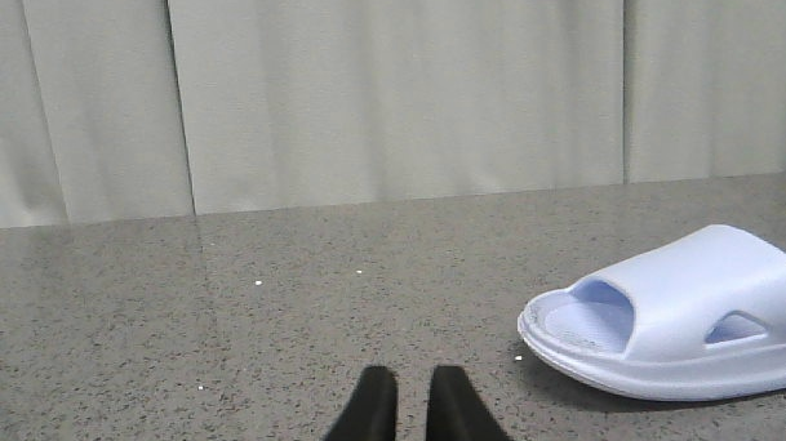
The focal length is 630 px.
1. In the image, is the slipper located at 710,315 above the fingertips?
Yep
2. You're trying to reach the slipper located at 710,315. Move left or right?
Right
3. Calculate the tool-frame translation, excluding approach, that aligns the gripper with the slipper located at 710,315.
137 millimetres right, 65 millimetres down
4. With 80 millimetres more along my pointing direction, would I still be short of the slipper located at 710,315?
Yep
